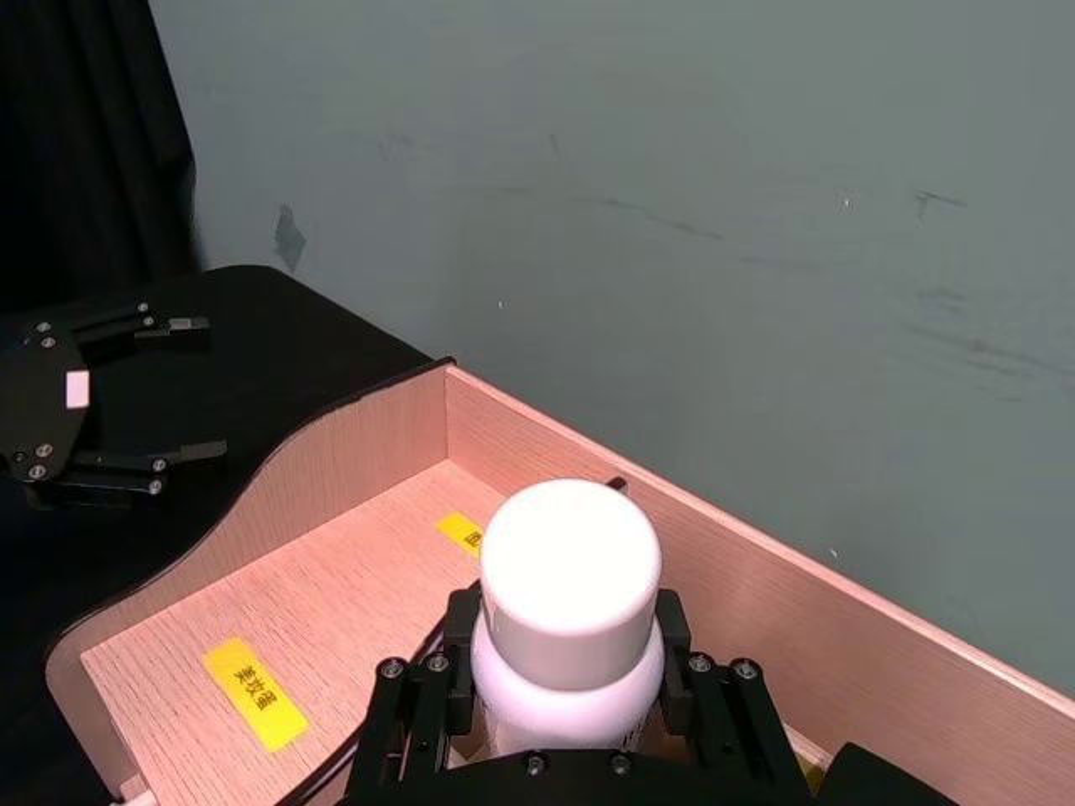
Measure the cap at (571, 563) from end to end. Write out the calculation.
Real span ~ 4.0 cm
Opposite edges: (571, 479), (571, 689)
Span in the image = 689 - 479 = 210 px
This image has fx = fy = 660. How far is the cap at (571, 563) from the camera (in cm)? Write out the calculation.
Distance from the camera = focal length * real span / span in the image = 660 * 4.0 / 210 = 12.6 cm
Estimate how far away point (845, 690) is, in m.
0.217
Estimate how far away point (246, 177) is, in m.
0.748
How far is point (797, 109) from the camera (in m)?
0.317
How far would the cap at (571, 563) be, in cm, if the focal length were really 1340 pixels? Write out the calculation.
Distance from the camera = focal length * real span / span in the image = 1340 * 4.0 / 210 = 25.5 cm
